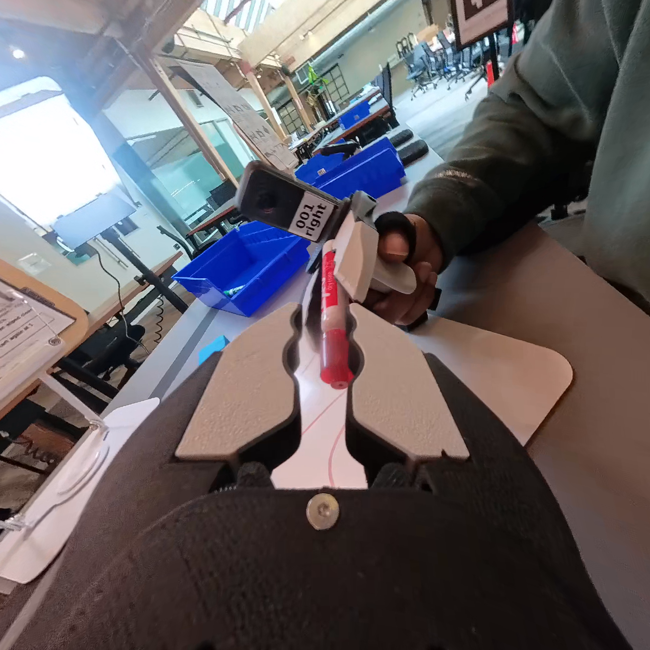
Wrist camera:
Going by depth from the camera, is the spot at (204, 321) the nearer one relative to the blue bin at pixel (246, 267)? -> yes
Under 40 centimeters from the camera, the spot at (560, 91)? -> yes
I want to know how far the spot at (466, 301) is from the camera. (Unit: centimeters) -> 26.6 centimeters
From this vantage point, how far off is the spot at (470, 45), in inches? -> 46.5 inches
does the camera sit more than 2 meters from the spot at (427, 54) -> yes
